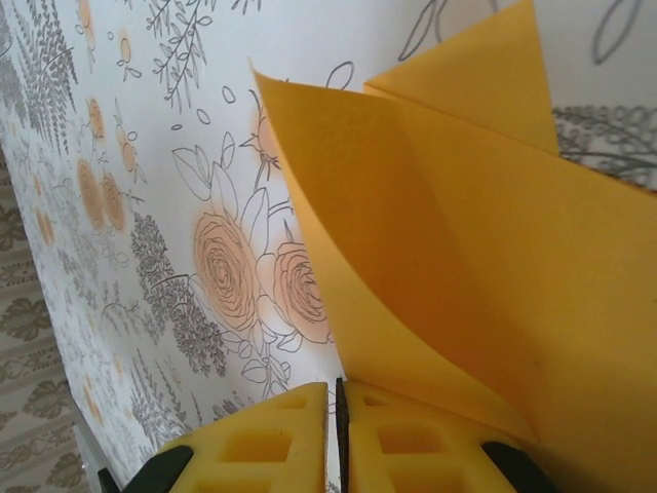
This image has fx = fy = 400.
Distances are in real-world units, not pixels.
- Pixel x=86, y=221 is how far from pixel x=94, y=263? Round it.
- The distance is about 3 centimeters.
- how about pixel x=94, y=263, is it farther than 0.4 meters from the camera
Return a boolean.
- false
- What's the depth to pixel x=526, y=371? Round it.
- Approximately 6 centimeters.
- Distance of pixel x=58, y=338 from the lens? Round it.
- It's 53 centimeters away.
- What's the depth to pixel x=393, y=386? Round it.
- 8 centimeters.
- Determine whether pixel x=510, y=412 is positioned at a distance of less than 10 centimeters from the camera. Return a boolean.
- true
